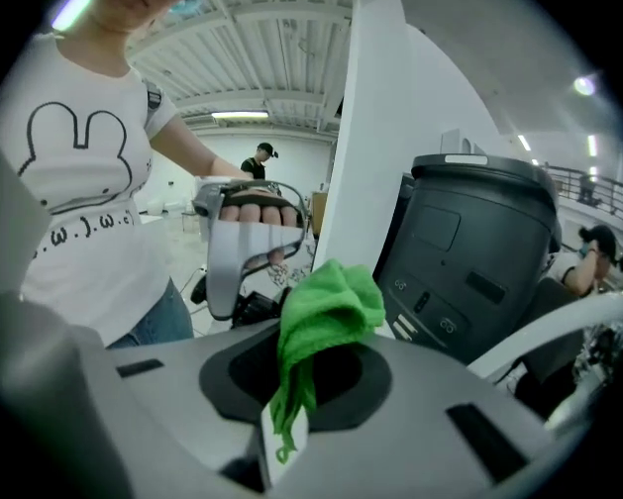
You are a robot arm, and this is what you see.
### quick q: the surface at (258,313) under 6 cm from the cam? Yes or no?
No.

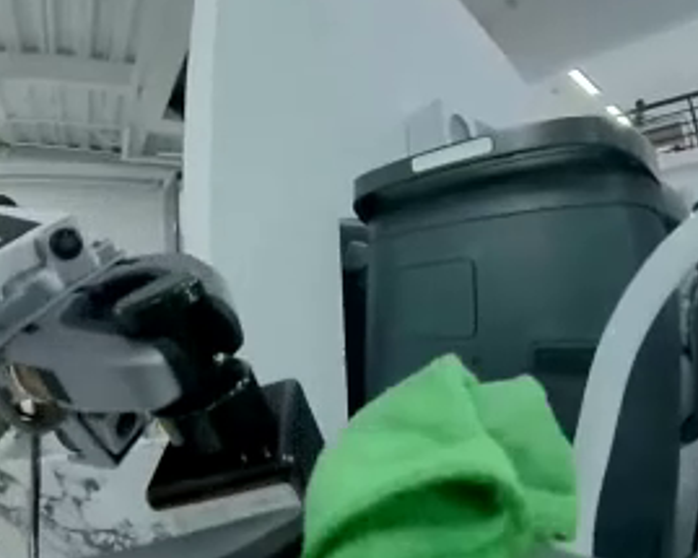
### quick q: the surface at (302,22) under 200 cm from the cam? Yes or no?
Yes.

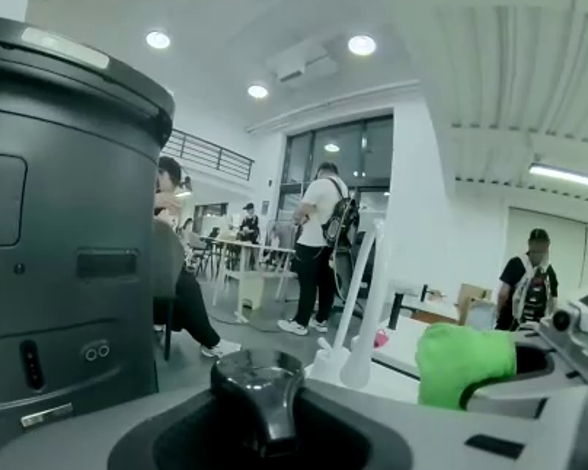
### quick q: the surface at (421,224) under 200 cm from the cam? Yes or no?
No.

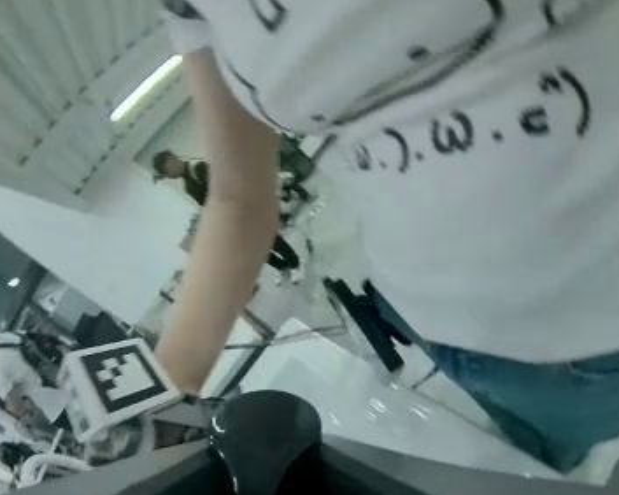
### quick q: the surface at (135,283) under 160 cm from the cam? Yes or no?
No.

